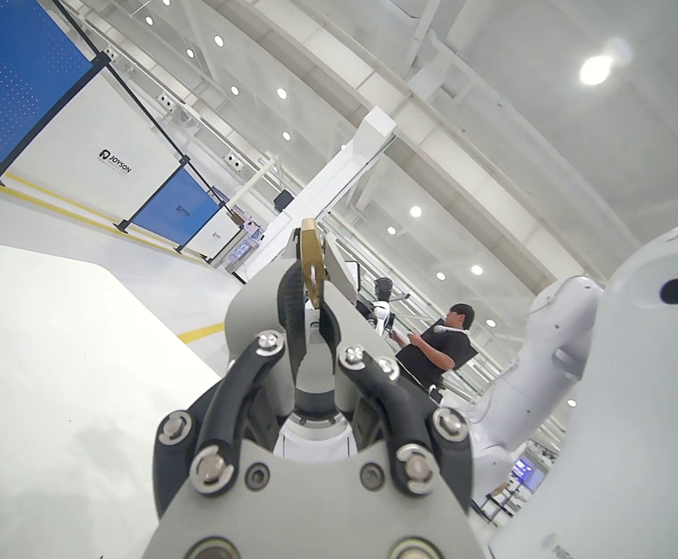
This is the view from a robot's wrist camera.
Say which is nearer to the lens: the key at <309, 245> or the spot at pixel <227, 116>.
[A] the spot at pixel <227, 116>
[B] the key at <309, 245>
B
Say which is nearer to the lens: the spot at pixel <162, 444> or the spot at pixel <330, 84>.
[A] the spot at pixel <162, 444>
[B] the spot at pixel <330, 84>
A
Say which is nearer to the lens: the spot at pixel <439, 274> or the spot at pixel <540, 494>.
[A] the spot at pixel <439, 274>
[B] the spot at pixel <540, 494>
B
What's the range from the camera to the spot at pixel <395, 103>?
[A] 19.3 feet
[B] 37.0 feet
A
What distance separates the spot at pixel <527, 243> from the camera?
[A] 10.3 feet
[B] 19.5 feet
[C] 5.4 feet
B
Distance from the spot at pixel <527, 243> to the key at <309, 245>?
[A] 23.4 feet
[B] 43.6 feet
A
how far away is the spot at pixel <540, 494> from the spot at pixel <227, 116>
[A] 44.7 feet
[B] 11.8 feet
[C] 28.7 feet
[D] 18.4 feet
C
